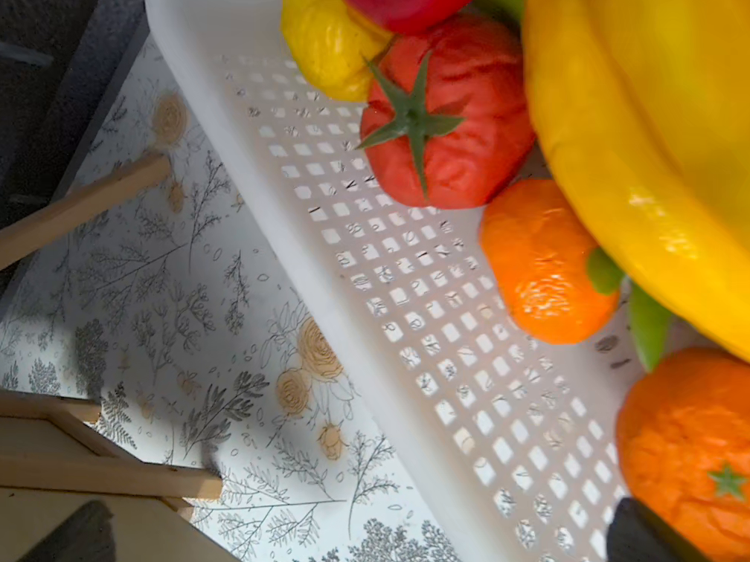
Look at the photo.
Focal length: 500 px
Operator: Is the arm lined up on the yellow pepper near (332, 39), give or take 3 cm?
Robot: no
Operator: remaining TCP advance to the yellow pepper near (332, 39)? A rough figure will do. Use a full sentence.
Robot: Along where the gripper points, the separation between its tips and the yellow pepper near (332, 39) is 15 cm.
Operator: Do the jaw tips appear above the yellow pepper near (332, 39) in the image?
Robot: No.
